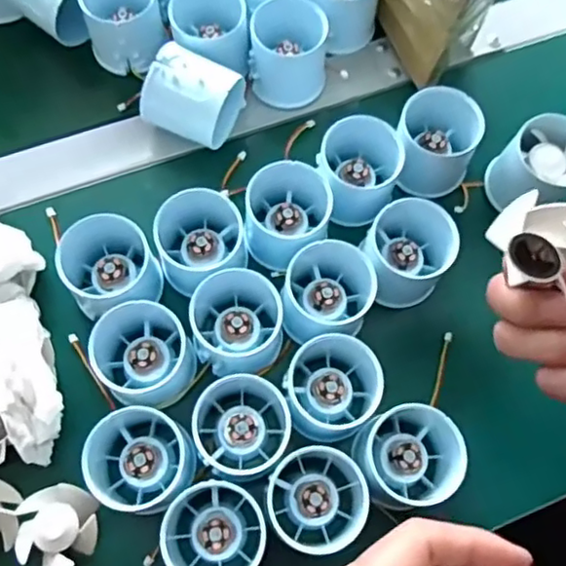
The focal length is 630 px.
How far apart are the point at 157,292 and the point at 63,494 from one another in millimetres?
128

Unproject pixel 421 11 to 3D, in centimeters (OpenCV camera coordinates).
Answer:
(9.2, -18.1, 41.9)

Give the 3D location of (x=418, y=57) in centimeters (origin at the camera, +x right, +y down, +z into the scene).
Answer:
(9.5, -15.8, 44.1)

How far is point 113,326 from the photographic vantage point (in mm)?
376

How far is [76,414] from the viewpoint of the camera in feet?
1.198

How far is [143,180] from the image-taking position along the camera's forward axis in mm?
439

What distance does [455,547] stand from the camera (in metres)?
0.251

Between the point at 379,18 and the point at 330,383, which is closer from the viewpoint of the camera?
the point at 330,383

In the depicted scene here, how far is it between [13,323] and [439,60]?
12.59 inches

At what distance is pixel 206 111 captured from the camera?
0.399 meters

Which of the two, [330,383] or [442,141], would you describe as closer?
[330,383]

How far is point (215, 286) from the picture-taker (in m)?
0.388

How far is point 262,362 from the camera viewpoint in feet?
1.255

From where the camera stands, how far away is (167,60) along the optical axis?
401mm

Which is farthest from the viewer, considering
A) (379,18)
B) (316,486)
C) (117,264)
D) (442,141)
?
(379,18)

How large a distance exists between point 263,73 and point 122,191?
4.99 inches

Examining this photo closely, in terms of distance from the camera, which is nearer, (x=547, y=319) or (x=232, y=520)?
(x=547, y=319)

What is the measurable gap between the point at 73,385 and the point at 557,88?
1.396 feet

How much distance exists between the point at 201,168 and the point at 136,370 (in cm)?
16.0

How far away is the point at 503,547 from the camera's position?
255 millimetres

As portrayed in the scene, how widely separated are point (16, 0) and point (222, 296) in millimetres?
265

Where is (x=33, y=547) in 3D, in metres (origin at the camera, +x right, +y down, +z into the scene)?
(-0.134, 0.142, 0.336)

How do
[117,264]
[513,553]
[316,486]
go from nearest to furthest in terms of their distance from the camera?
[513,553] → [316,486] → [117,264]
